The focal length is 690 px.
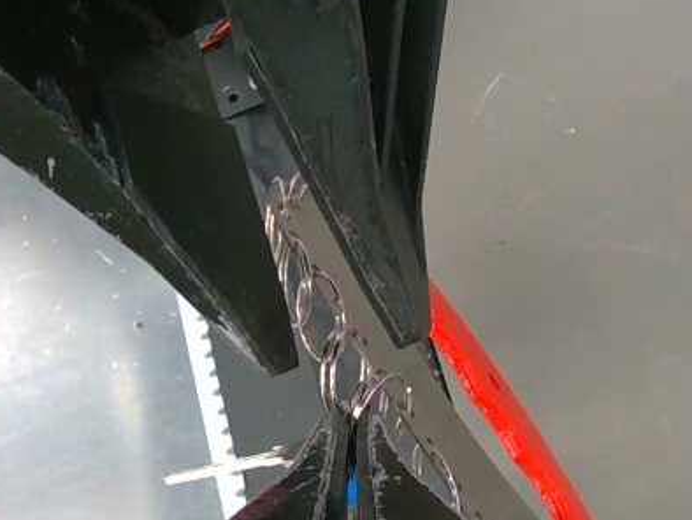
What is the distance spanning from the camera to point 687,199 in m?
0.331

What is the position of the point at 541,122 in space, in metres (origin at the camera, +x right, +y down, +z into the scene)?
(0.103, -0.072, 0.366)

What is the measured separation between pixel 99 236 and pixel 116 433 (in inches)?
4.69

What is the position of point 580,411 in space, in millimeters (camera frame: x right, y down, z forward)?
(111, 72, 316)

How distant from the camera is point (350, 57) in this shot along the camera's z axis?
0.099m

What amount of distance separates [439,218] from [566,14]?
0.131 m

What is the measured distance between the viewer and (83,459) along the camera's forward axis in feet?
1.248

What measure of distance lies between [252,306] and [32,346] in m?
0.323

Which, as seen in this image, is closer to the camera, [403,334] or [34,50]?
[34,50]

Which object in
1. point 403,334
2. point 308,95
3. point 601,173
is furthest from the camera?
point 601,173

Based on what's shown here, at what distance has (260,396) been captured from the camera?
360mm

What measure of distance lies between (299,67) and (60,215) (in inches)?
14.80

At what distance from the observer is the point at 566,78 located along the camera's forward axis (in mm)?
369

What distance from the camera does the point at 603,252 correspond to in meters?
0.335

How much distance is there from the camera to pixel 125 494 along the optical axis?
36.7 centimetres

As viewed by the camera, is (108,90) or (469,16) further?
(469,16)

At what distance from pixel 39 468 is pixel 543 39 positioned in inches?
14.51

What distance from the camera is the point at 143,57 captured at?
12.8 cm

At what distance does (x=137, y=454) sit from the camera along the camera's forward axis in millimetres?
372

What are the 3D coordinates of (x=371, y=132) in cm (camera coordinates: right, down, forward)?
(0.4, -1.9, 10.9)

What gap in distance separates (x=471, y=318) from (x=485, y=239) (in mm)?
42

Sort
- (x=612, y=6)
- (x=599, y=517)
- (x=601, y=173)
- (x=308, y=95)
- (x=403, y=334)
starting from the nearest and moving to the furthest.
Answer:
(x=308, y=95) → (x=403, y=334) → (x=599, y=517) → (x=601, y=173) → (x=612, y=6)
